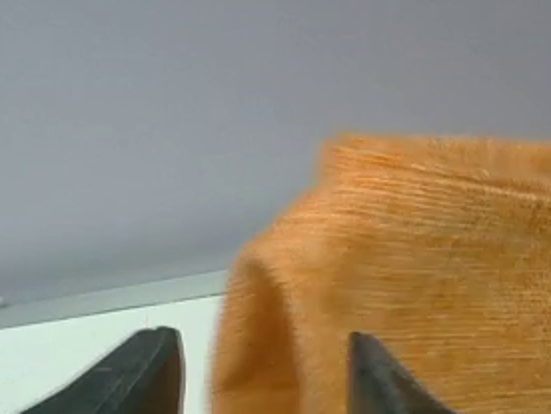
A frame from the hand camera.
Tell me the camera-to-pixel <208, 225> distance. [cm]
From the viewpoint of this photo, pixel <208, 225> is 49.4 cm away.
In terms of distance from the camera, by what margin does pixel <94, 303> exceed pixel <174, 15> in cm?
With pixel <174, 15> set to zero depth, pixel <94, 303> sits at 12.8 cm.
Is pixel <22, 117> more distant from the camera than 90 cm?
No.
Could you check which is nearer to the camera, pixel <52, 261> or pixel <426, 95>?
Comparing how far pixel <52, 261> and pixel <426, 95> are from the camera, the nearer is pixel <426, 95>.
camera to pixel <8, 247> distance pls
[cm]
The estimated depth of pixel <8, 247> from the camera is 49.6 cm.
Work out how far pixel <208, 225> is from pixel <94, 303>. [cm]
Pixel <208, 225> and pixel <94, 303> are 9.1 cm apart.
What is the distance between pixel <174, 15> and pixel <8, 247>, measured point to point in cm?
Measured in 3D, the distance from pixel <174, 15> to pixel <8, 247> is 20.5 cm.
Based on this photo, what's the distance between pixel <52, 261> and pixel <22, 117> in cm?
Pixel <52, 261> and pixel <22, 117> sit about 12.5 cm from each other.
